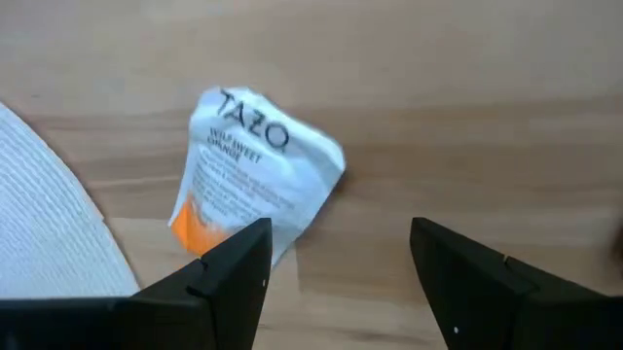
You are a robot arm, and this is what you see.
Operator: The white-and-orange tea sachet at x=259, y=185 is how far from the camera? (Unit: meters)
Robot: Looks like 0.123 m.
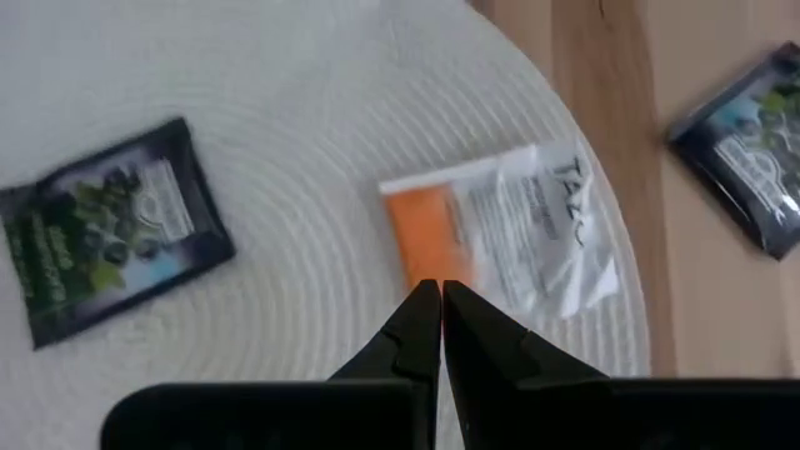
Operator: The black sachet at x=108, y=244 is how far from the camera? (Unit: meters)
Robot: Looks like 0.148 m.
